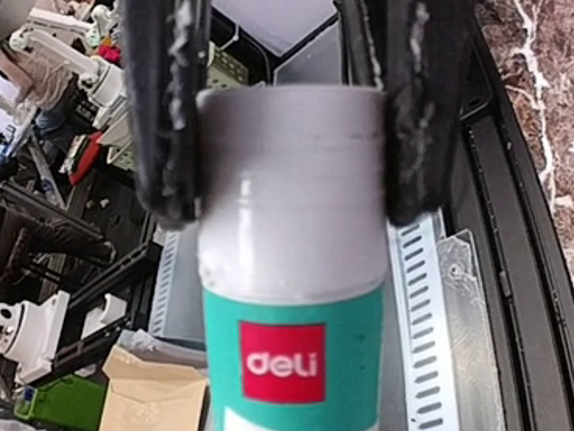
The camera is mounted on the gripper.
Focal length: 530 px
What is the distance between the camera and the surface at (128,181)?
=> Approximately 133.3 inches.
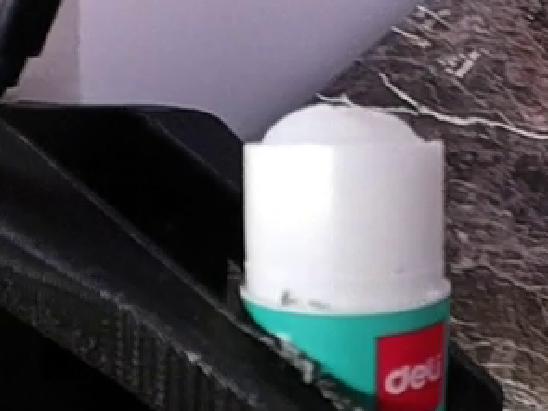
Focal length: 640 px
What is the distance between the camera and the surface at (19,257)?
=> Approximately 2.6 inches.
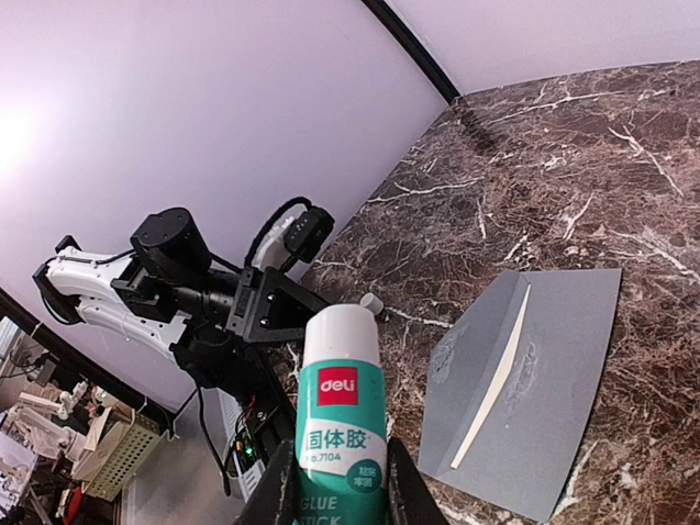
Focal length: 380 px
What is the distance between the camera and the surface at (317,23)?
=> Approximately 27.7 inches.
